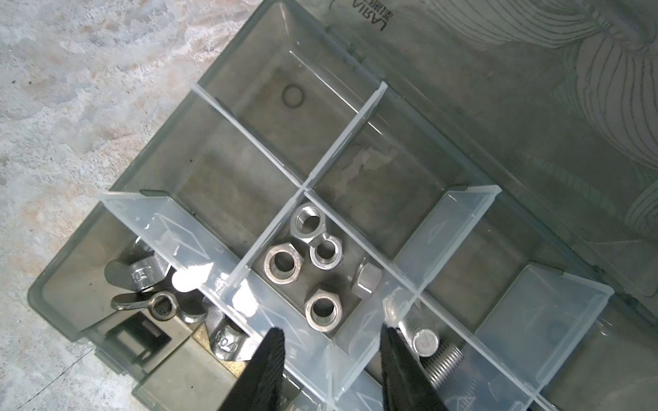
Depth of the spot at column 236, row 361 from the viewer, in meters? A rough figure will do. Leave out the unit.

0.17

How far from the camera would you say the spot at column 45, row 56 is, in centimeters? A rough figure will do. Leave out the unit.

18

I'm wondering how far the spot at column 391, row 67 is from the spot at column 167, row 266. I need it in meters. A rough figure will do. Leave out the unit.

0.19

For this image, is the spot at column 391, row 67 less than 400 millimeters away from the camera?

yes

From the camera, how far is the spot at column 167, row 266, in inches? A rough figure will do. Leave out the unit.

7

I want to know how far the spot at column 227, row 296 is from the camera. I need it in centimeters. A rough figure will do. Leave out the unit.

13

